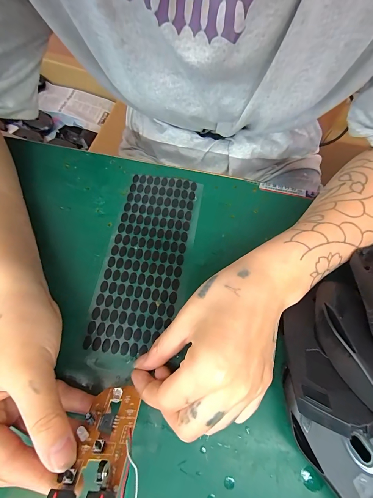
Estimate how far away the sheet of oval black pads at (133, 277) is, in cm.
24.1
